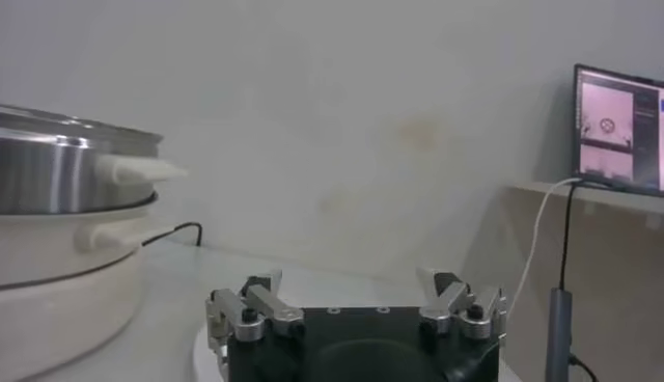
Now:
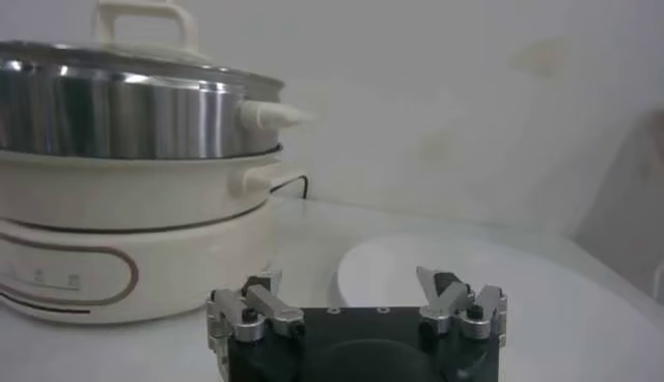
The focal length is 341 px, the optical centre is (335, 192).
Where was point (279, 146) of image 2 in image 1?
[153, 199]
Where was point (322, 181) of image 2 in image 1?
[215, 228]
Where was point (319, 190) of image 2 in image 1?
[212, 238]
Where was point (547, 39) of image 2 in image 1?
[427, 122]
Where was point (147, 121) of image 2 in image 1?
out of view
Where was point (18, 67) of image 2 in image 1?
out of view
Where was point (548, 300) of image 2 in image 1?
hidden
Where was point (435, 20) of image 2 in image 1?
[335, 91]
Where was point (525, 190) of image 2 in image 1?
[408, 250]
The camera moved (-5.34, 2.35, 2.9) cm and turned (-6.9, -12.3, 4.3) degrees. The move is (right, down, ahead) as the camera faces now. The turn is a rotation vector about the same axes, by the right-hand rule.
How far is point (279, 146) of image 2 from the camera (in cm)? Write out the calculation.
Same point in image 1: (153, 199)
Lens distortion: small
Corrected for the turn = (153, 199) rotated by (6.9, 12.3, -4.3) degrees = (238, 169)
Disparity in x = 238 − 279 = -41 px
Pixels from centre = 238 − 335 = -97 px
Depth = (focal length × move right − pixels from centre × move ahead) / disparity = (341 × (-5.34) − (-97) × 2.9) / (-41) = (-1820.94 − (-281.3)) / (-41) = -1539.64 / (-41) = 37.6 cm
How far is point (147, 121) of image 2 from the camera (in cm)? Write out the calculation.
Same point in image 1: out of view, so can't triangulate
Estimated depth ≈ 24.8 cm
